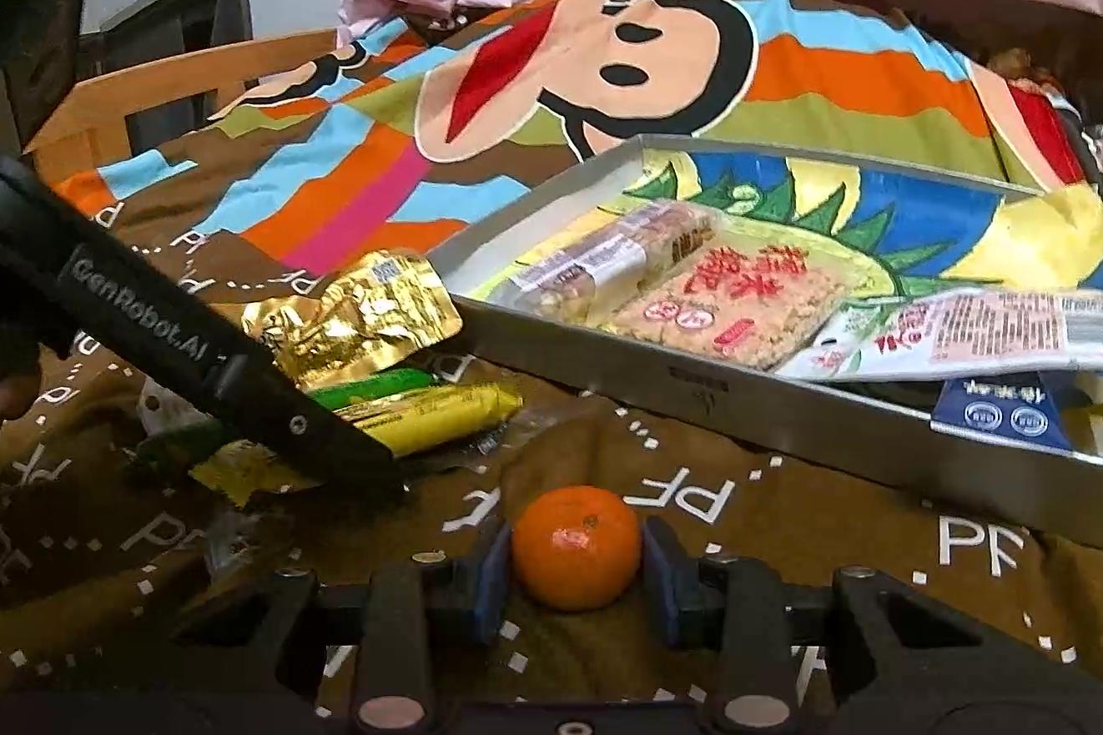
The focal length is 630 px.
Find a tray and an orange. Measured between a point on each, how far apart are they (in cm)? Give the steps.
Tray: at (819, 430), depth ≈ 19.8 cm
Orange: at (577, 546), depth ≈ 13.9 cm
Gap across the image ≈ 8.4 cm
Depth gap = 19.8 - 13.9 = 5.9 cm
Total distance = √(gap across the image² + depth gap²) = √(8.4² + 5.9²) = 10.3 cm
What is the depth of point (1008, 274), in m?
0.29
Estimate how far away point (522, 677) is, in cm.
14.2
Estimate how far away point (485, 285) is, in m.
0.37
